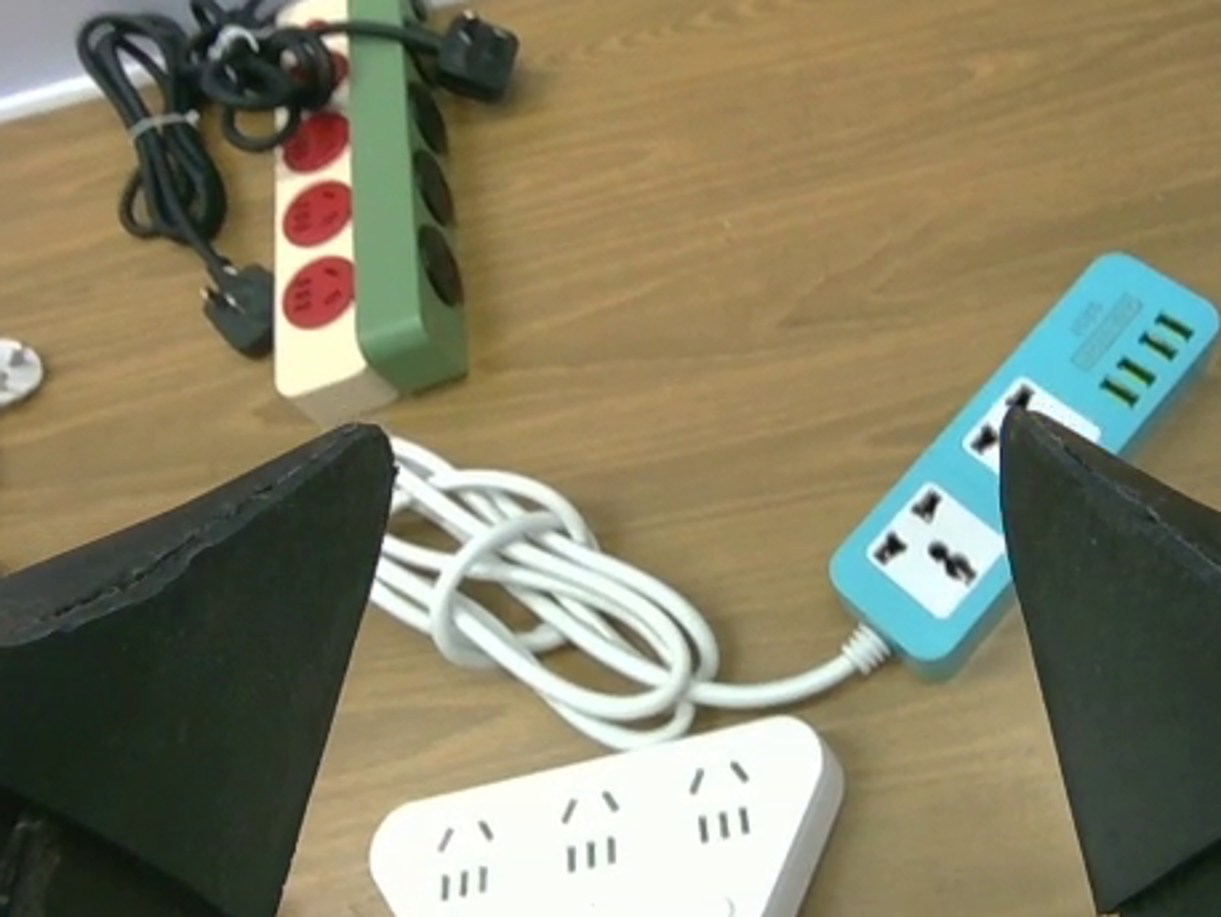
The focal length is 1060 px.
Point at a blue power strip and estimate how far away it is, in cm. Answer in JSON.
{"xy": [921, 571], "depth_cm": 33.5}
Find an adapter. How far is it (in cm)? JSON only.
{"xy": [689, 838], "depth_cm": 30.7}
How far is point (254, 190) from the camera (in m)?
0.54
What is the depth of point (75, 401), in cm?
49.6
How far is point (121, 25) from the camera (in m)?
0.58
